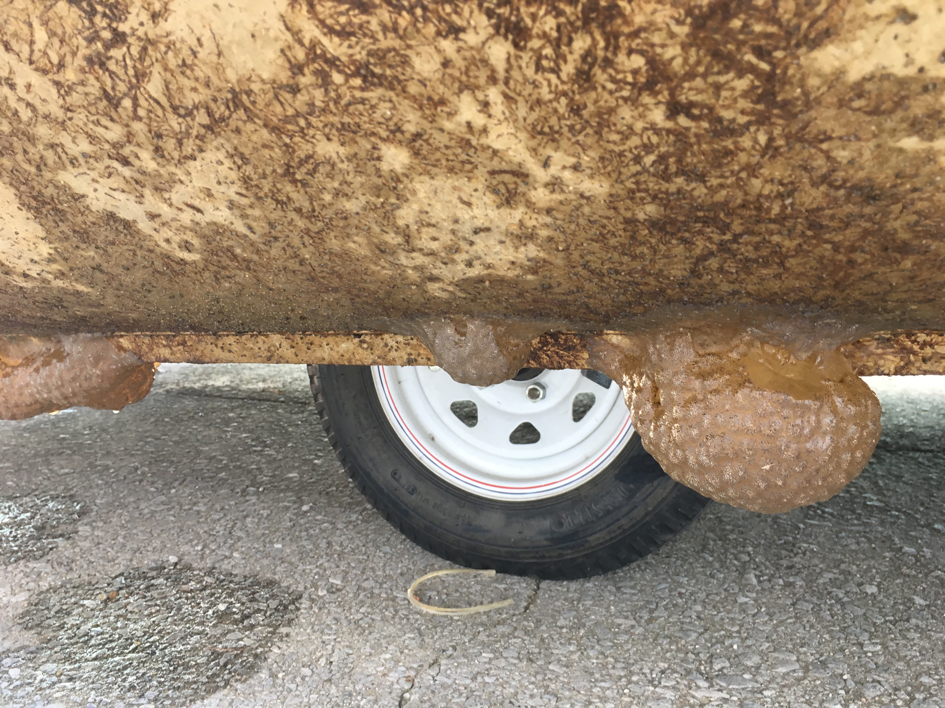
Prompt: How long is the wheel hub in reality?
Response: 0.36m

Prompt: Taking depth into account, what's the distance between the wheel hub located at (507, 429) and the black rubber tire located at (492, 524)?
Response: 0.17m

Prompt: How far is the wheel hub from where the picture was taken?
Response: 1.55m

